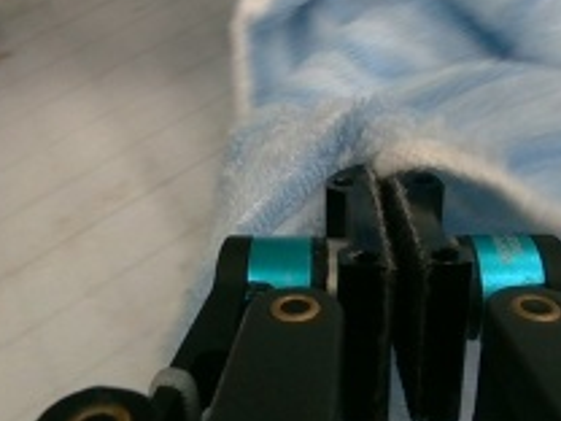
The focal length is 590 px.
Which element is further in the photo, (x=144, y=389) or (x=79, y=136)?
(x=79, y=136)

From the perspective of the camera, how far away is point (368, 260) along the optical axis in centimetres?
8.2

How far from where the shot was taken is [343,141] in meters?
0.13

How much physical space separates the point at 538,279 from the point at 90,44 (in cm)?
18.7

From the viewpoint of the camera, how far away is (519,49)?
0.17 meters

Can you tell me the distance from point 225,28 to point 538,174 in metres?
0.13

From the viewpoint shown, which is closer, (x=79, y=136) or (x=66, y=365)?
(x=66, y=365)

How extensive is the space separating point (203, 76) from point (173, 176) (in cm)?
4.1

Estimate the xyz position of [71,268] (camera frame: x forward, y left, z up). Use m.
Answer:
(0.160, 0.055, -0.015)

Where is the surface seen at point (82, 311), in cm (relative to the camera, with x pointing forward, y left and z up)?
(15.2, 5.0, -2.5)

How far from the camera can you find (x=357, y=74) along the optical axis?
0.550 feet

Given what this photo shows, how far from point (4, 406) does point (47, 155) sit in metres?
0.08

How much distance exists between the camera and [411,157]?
4.67 inches

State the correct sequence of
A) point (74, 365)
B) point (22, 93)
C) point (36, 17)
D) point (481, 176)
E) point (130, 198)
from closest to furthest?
point (481, 176), point (74, 365), point (130, 198), point (22, 93), point (36, 17)

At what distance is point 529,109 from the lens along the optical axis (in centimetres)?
13.7

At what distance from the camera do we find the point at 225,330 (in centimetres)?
7.6

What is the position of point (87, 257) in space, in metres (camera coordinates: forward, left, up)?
(0.161, 0.051, -0.013)

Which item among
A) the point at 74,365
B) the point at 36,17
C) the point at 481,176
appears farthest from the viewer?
the point at 36,17

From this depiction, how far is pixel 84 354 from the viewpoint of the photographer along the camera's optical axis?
0.475 ft

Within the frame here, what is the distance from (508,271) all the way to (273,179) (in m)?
0.07

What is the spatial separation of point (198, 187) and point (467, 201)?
0.08 metres

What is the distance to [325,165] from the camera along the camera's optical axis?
0.13m

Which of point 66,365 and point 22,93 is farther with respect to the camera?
point 22,93
